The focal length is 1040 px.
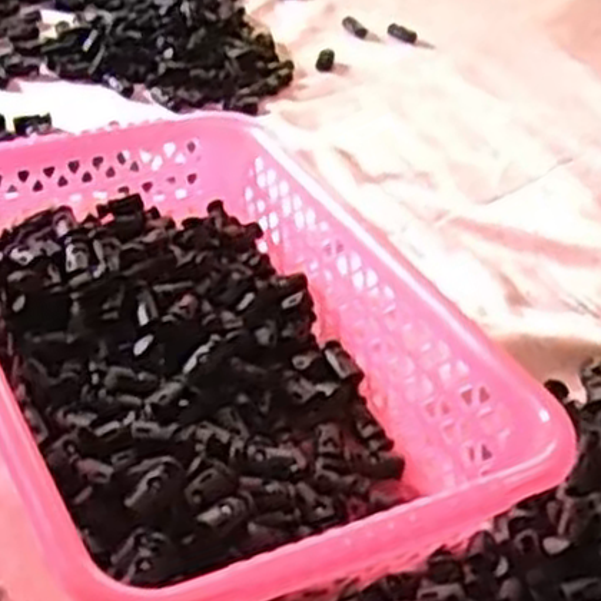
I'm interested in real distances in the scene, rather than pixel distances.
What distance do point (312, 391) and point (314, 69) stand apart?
1.302 feet

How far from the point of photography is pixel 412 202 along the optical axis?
0.701 metres

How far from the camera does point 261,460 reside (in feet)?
1.515

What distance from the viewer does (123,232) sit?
55.6 cm

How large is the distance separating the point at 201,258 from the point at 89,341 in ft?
0.292

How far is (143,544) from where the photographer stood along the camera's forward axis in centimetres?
41.3

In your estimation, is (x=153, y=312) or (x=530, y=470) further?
(x=153, y=312)

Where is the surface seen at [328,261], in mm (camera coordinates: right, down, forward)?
(14, -21, 561)

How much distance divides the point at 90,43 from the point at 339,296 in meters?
0.366

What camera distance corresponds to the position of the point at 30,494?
37.1cm

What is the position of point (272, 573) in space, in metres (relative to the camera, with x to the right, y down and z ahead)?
(-0.010, 0.091, 0.364)

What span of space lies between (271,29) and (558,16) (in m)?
0.284

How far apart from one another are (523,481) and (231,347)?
16.0 centimetres

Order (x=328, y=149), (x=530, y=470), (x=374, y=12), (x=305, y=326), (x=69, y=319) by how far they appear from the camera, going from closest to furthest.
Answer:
1. (x=530, y=470)
2. (x=69, y=319)
3. (x=305, y=326)
4. (x=328, y=149)
5. (x=374, y=12)

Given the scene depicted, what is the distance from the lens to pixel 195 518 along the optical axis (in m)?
0.419

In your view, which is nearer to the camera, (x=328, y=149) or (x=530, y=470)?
(x=530, y=470)

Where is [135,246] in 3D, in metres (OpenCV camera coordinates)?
(-0.086, -0.028, 0.541)

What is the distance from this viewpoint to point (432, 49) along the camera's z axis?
35.73 inches

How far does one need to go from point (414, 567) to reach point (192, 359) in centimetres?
13.5

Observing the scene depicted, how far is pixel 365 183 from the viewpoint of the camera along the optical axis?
2.291 feet

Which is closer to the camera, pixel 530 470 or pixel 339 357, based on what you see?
pixel 530 470

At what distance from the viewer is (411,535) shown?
0.389m

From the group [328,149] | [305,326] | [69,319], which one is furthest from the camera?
[328,149]
